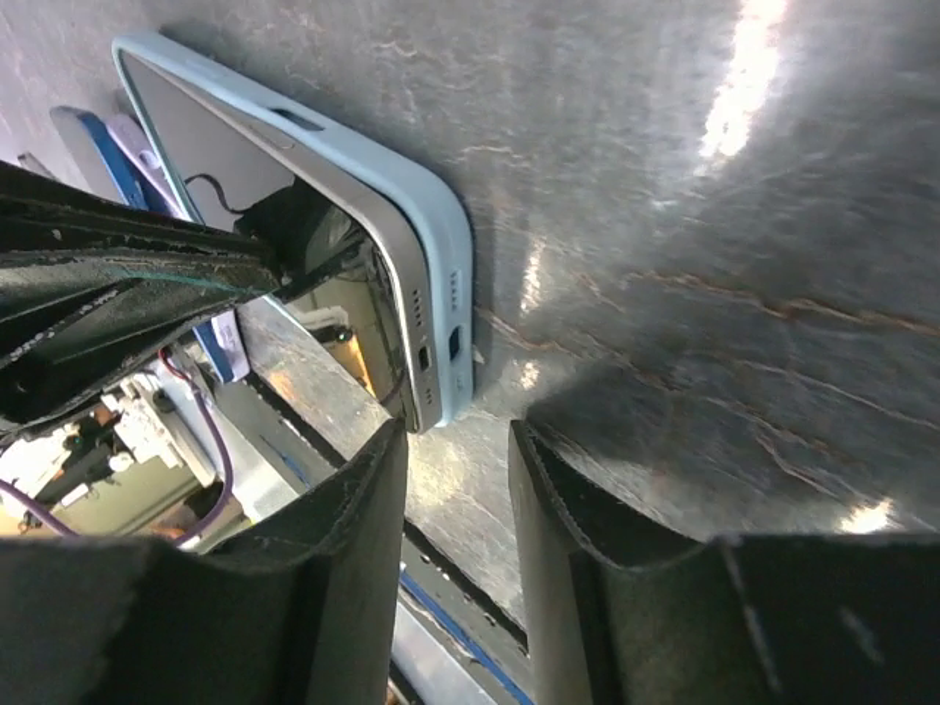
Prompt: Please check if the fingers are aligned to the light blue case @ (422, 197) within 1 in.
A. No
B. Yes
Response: A

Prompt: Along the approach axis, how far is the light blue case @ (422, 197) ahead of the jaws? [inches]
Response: 0.6 in

